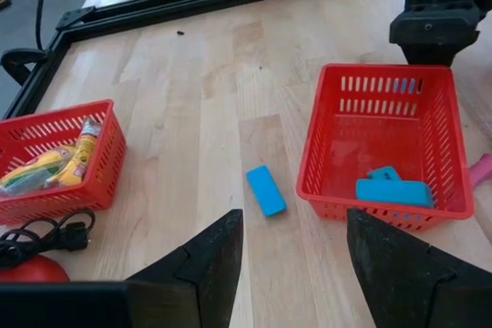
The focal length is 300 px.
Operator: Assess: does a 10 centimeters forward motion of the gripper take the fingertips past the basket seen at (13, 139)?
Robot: No.
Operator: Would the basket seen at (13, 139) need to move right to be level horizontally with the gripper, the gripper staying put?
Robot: Yes.
